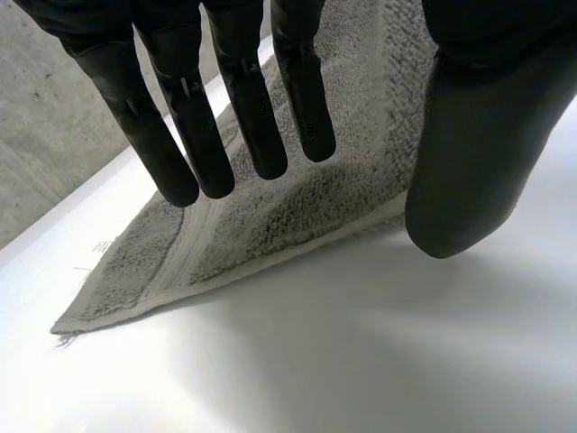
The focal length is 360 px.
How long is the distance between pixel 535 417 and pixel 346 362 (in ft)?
0.220

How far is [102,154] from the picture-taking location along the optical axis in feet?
2.162

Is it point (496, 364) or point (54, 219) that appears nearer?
point (496, 364)

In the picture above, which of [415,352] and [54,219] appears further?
[54,219]

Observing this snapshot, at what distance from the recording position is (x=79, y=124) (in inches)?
24.85

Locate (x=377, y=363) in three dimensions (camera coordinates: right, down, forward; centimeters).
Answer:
(3.7, 6.0, 14.7)

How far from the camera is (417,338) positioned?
0.149 metres

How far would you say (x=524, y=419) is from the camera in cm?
11.6

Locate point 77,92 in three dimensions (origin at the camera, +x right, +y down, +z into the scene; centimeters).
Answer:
(-37.8, -22.7, 62.7)

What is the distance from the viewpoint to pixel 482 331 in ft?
0.465

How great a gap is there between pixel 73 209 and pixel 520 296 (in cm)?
54.0

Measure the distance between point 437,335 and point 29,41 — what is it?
0.733 metres

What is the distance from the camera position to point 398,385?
0.138m

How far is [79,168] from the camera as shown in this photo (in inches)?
24.94

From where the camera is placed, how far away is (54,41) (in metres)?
0.600

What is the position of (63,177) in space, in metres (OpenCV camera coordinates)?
(-0.396, -0.074, 0.616)

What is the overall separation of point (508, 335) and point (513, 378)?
0.056 ft

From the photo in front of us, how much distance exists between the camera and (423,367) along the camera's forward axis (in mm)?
140

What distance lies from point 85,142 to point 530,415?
0.719 metres

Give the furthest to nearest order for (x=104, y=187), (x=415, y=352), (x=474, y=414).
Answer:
(x=104, y=187)
(x=415, y=352)
(x=474, y=414)

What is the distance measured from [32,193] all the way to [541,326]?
0.697 metres

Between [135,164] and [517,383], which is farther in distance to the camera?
[135,164]

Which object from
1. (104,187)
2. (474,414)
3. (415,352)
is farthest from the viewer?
(104,187)
